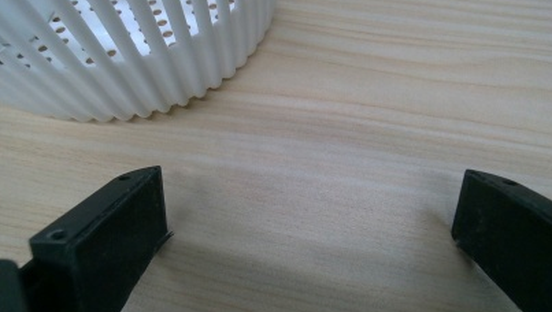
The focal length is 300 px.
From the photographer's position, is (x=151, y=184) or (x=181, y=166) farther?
(x=181, y=166)

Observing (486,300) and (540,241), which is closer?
(540,241)

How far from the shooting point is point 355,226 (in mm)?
135

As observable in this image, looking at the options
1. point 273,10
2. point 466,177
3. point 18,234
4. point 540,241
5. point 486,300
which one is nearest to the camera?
point 540,241

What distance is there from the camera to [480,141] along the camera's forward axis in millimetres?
153

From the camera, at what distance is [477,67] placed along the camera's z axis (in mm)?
175

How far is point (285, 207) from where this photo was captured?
14.1cm

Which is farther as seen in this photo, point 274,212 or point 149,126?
point 149,126

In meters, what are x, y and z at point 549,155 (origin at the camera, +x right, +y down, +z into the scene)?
(0.138, 0.000, 0.147)

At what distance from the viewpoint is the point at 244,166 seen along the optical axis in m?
0.152

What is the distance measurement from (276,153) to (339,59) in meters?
0.076

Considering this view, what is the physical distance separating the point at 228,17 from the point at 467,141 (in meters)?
0.136

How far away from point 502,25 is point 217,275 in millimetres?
230

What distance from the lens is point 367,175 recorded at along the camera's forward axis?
14.6cm

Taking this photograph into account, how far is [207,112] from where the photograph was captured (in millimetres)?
168

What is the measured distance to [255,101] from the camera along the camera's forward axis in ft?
0.558

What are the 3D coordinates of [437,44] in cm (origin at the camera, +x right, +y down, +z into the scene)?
(10.2, -7.1, 18.6)

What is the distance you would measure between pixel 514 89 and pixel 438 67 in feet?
0.138

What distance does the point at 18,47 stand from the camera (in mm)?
114

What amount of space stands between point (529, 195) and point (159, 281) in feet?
0.444

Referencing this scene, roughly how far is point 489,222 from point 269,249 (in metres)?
0.083

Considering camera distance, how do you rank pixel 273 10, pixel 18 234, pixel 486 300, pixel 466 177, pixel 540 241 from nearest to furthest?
pixel 540 241, pixel 466 177, pixel 486 300, pixel 18 234, pixel 273 10

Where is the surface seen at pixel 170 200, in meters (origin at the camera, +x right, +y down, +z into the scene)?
(-0.051, 0.022, 0.145)
